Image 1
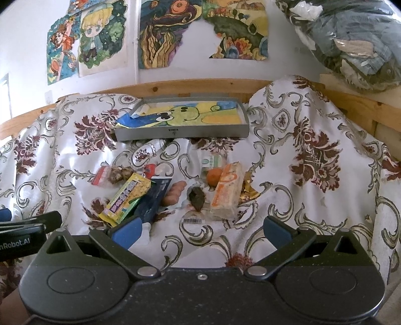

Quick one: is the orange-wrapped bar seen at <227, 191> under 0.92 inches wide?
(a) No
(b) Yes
(a) No
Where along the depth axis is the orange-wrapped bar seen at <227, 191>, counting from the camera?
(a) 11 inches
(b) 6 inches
(a) 11 inches
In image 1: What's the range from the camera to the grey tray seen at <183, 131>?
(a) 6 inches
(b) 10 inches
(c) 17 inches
(c) 17 inches
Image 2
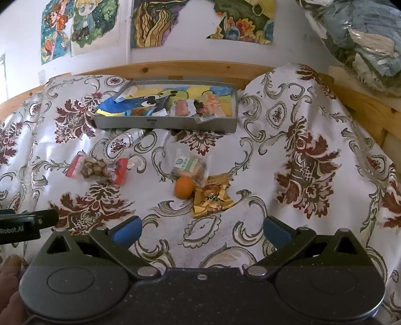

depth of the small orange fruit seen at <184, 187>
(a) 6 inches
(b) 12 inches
(b) 12 inches
